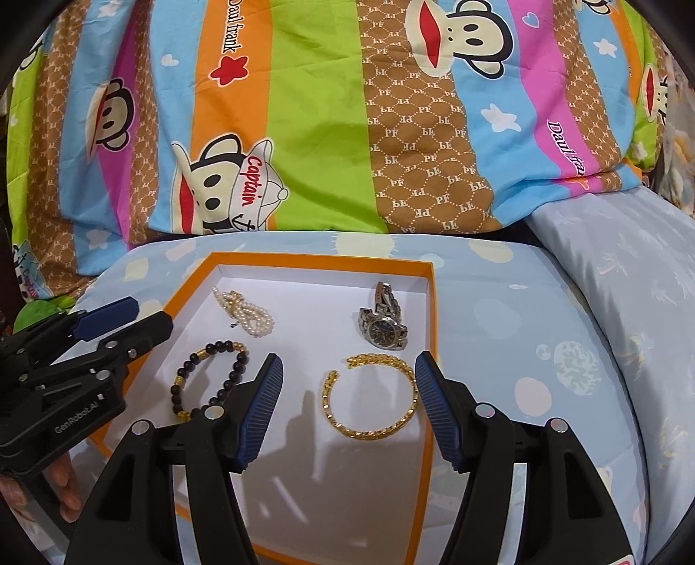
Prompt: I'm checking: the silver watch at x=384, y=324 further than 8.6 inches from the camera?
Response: No

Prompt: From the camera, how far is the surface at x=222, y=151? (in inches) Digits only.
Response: 13.3

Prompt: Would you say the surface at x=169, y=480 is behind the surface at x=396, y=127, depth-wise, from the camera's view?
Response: No

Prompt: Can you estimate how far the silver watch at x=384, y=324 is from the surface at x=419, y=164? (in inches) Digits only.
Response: 9.9

